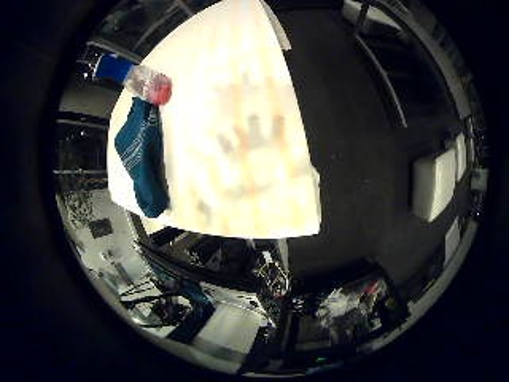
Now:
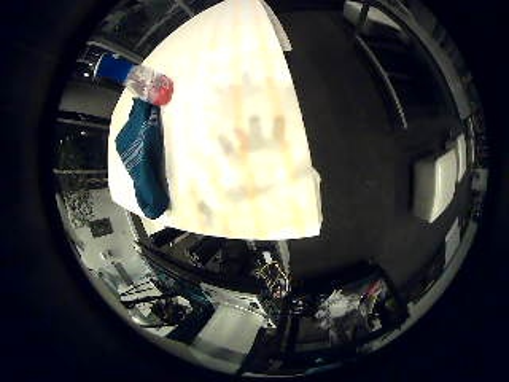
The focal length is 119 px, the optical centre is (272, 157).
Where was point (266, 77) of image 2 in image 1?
[265, 76]
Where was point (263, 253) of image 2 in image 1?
[263, 253]
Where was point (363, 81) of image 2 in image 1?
[362, 81]
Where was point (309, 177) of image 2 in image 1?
[308, 176]
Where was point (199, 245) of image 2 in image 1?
[199, 245]
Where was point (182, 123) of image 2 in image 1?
[181, 122]
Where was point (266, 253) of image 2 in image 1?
[266, 253]
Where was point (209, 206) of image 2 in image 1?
[208, 205]
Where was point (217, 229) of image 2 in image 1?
[216, 228]
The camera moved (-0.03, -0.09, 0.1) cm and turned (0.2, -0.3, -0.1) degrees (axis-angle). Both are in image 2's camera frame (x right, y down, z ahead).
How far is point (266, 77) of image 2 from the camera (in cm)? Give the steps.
Same point in image 1: (265, 76)
Lens distortion: too large to triangulate
Depth by eye ≈ 18.7 cm
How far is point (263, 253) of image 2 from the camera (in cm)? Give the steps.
Same point in image 1: (263, 253)
Lens distortion: too large to triangulate
Depth by eye ≈ 45.1 cm
